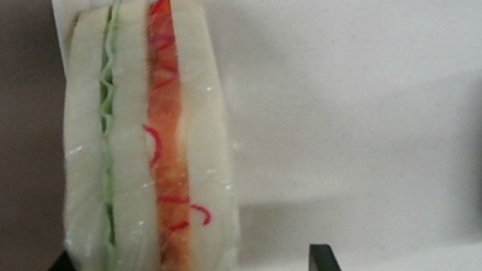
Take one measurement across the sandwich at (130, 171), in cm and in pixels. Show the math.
Real size ≈ 4.3 cm
Opposite edges: (66, 173), (231, 170)
Size in pixels = √((231 - 66)² + (173 - 170)²) = 165 px
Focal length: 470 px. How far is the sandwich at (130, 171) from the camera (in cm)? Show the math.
Depth = focal length × real size / size in pixels = 470 × 4.3 / 165 = 12.2 cm
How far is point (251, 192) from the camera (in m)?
0.198
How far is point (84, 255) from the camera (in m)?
0.113
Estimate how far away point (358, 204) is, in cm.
20.3
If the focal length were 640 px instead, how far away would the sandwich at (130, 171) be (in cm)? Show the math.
Depth = focal length × real size / size in pixels = 640 × 4.3 / 165 = 16.7 cm
